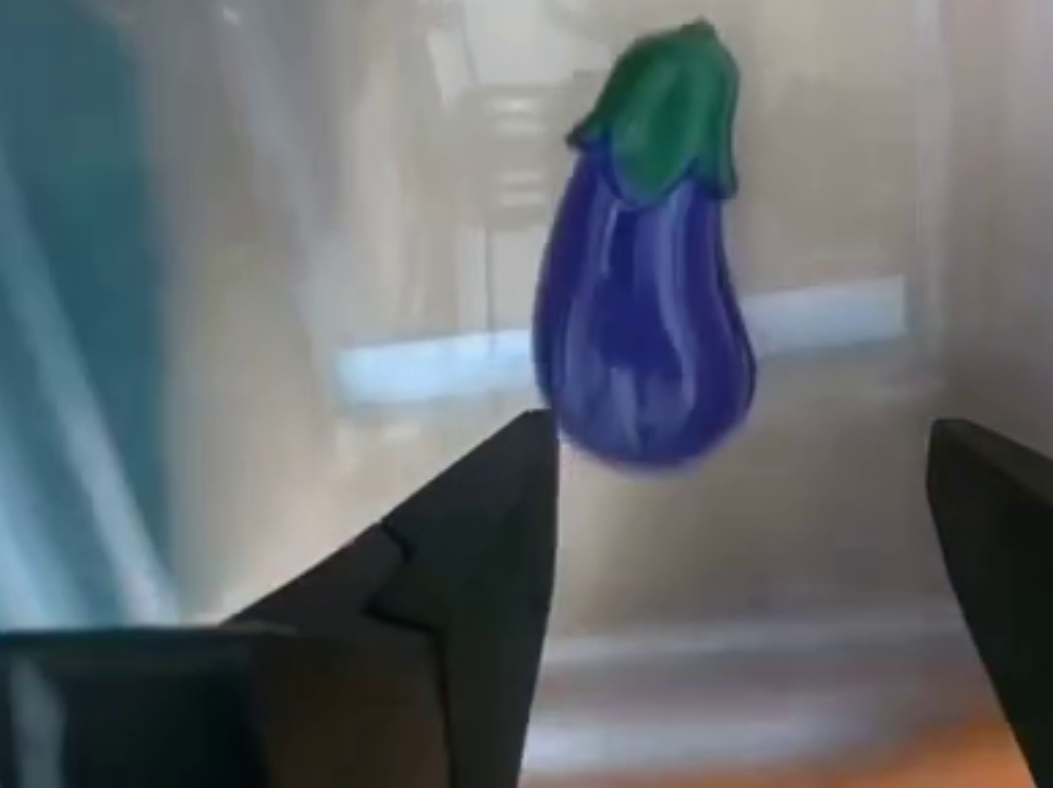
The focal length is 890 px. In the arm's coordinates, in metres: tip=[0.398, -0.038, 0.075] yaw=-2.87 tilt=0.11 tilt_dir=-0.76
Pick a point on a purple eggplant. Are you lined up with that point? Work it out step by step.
Purple eggplant: pixel (647, 271)
Going straight down, the gripper lands at: (731, 377)
Error right in the image ≈ -0.013 m
Error up in the image ≈ 0.017 m
Image right, in the arm's axes = (cos(yaw), sin(yaw)) = (cos(-2.87), sin(-2.87)) = (-0.963, -0.268)
Image up, in the arm's axes = (-sin(yaw), cos(yaw)) = (0.268, -0.963)
Move = error right · image right + error up · image up = -0.013 · (-0.963, -0.268) + 0.017 · (0.268, -0.963) = (0.017, -0.013) m
Target = tip + move = (0.398, -0.038) + (0.017, -0.013) = (0.415, -0.051) m
Length of the move = √(0.017² + (-0.013)²) = 0.021 m
Lined up (within 0.02 m)? 0.021 ≥ 0.02, so no
